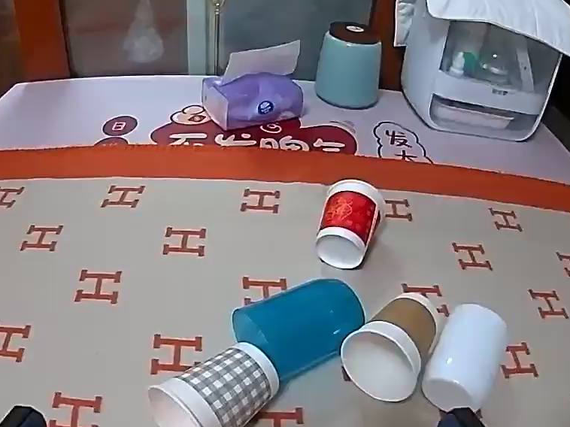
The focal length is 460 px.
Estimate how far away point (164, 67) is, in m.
0.842
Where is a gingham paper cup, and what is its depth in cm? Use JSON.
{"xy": [202, 407], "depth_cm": 31.0}
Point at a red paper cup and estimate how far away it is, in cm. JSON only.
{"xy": [353, 210], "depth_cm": 46.3}
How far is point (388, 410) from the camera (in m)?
0.378
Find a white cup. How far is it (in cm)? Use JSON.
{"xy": [465, 363], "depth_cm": 35.0}
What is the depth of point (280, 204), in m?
0.557
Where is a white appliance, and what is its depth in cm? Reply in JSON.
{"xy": [483, 34], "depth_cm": 58.7}
